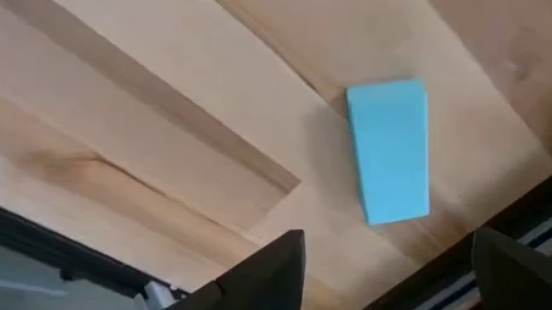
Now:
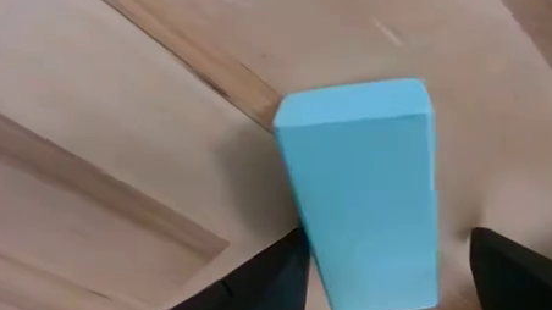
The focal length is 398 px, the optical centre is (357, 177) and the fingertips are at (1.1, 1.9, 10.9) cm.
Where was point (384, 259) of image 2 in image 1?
[398, 181]
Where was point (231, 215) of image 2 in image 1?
[305, 161]
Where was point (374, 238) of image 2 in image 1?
[393, 167]
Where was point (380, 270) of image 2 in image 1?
[395, 188]
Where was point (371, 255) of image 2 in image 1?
[391, 178]
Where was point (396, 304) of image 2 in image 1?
[404, 213]
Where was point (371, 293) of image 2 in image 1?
[390, 205]
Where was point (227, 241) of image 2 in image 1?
[300, 179]
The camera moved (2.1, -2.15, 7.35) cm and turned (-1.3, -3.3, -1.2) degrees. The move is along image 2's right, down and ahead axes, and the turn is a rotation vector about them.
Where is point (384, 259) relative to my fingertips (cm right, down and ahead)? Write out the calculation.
In image 1: (398, 181)
Lens distortion: small
Without the rotation = (398, 181) rotated by (1.3, 3.3, 1.2) degrees = (421, 173)
Shift in y = 173 - 259 = -86 px
Pixels from centre = 173 - 177 = -4 px
Depth = (focal length · move down - pixels from centre · move ahead) / shift = (398 · (-2.15) - (-4) · 7.35) / (-86) = (-855.7 - (-29.4)) / (-86) = -826.3 / (-86) = 9.6 cm
Right of the camera = (x - centre x) · depth / focal length = (384 - 357) · 9.6 / 398 = 0.7 cm
Down from the camera = (y - centre y) · depth / focal length = (259 - 177) · 9.6 / 398 = 2.0 cm
From the fingertips = (right, down, depth) - fingertips = (0.7, 2.0, 9.6) - (1.1, 1.9, 10.9) = (-0.4, 0.1, -1.3) cm
Between the fingers? yes
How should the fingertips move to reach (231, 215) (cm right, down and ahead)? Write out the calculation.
In image 1: (305, 161)
Lens distortion: small
Without the rotation = (305, 161) rotated by (1.3, 3.3, 1.2) degrees = (329, 151)
Shift in x = 329 - 231 = 98 px
Pixels from centre = 329 - 357 = -28 px
Depth = (focal length · move right - pixels from centre · move ahead) / shift = (398 · 2.1 - (-28) · 7.35) / 98 = (835.8 - (-205.8)) / 98 = 1041.6 / 98 = 10.6 cm
Right of the camera = (x - centre x) · depth / focal length = (231 - 357) · 10.6 / 398 = -3.4 cm
Down from the camera = (y - centre y) · depth / focal length = (215 - 177) · 10.6 / 398 = 1.0 cm
From the fingertips = (right, down, depth) - fingertips = (-3.4, 1.0, 10.6) - (1.1, 1.9, 10.9) = (-4.5, -0.9, -0.3) cm
Between the fingers? maybe
